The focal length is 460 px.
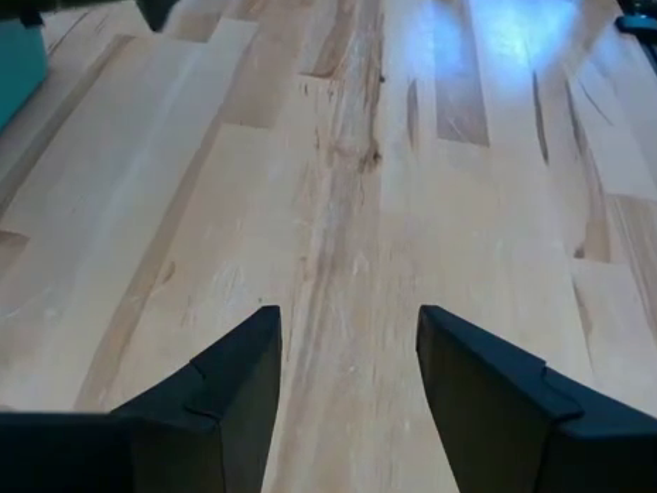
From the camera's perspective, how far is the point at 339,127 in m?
0.381

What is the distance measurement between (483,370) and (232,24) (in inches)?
18.56

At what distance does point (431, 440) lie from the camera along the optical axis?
0.788ft

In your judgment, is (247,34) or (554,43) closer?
(247,34)

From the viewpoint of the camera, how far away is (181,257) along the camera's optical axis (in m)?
0.283

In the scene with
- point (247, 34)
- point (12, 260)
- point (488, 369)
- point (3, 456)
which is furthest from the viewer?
point (247, 34)

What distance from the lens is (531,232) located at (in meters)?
0.339

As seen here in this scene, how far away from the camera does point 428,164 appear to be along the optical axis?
368mm

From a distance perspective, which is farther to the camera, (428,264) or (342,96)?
(342,96)

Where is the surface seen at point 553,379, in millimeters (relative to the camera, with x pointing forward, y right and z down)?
(70, 33, 20)

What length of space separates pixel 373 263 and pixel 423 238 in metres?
0.044

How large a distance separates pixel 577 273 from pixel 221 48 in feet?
1.172

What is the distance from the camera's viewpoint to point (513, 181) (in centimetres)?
36.9

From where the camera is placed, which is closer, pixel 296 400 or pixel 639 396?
pixel 296 400

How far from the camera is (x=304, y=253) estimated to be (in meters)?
0.299

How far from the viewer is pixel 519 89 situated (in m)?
0.449

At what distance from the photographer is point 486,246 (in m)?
0.325

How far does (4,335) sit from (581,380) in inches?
12.89

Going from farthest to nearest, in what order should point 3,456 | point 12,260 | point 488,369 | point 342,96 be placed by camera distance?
point 342,96 → point 12,260 → point 488,369 → point 3,456

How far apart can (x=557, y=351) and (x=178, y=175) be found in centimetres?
27.4

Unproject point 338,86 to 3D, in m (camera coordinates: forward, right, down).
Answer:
(0.416, 0.008, -0.144)

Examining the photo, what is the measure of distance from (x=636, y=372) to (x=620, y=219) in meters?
0.128

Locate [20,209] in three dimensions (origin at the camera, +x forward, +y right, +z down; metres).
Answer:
(0.287, -0.205, -0.024)
